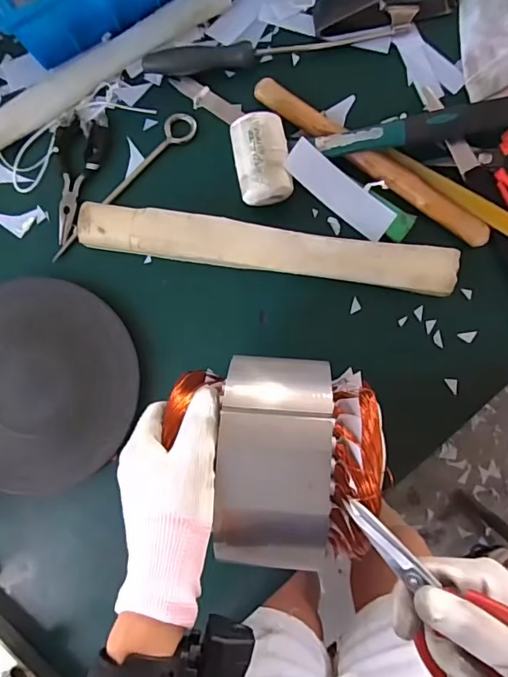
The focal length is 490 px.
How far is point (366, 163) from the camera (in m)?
0.434
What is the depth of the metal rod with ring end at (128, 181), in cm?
47.0
